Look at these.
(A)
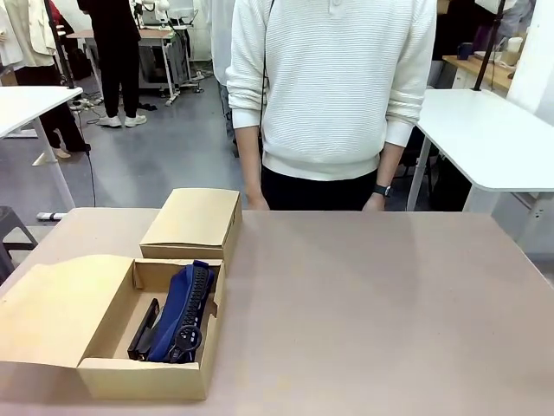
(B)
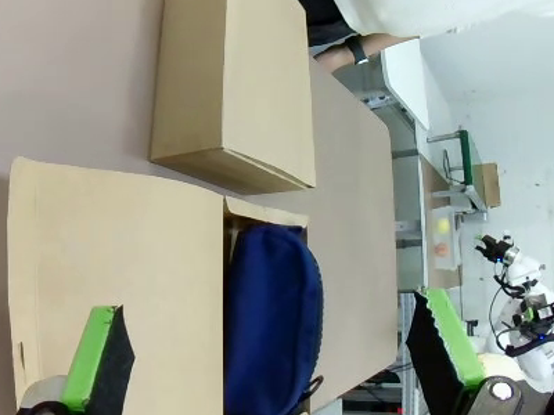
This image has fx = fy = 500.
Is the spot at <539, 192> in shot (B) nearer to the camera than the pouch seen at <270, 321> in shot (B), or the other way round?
The pouch seen at <270, 321> in shot (B) is nearer.

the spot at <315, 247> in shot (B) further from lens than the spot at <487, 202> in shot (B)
No

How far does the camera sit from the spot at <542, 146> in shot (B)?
It's roughly 3.18 m from the lens.

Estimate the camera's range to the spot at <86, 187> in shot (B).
0.30 m from the camera.

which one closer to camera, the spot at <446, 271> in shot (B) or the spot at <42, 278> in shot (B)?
Going with the spot at <42, 278> in shot (B).

